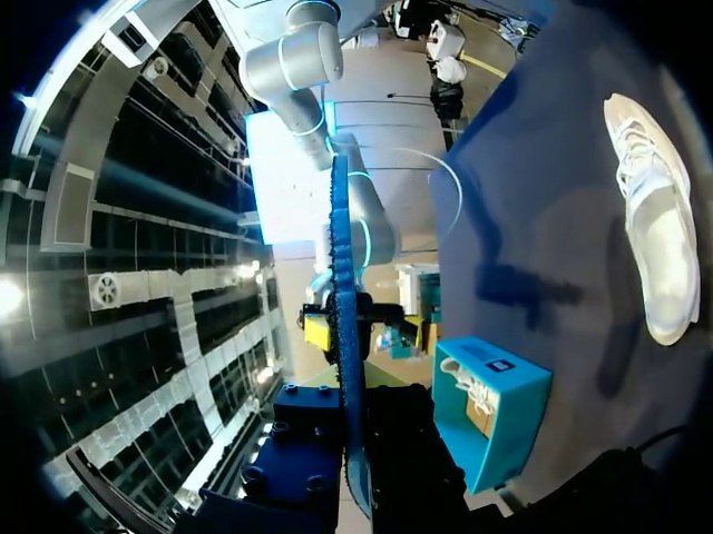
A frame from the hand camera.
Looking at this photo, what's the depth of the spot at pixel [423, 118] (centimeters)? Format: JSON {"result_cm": 195.6}
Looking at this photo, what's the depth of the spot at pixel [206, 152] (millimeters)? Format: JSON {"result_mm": 4093}
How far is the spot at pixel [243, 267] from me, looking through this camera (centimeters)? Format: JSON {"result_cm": 576.6}
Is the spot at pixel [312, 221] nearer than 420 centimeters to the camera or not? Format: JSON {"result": true}
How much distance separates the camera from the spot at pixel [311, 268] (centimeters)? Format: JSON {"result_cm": 232.4}
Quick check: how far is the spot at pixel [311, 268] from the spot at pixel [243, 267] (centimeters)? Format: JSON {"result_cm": 426.0}
